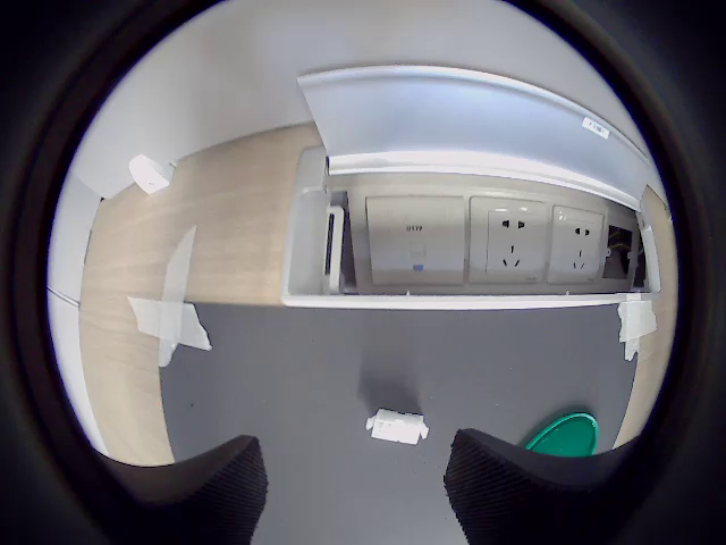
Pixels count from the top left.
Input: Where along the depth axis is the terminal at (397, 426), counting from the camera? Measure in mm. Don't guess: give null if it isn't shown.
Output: 138 millimetres
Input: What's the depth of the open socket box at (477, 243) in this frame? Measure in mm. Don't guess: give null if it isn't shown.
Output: 272 millimetres
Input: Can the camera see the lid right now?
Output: Yes
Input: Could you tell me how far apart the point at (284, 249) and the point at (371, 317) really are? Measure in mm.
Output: 68 millimetres
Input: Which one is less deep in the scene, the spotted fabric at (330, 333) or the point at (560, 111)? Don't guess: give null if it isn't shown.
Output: null
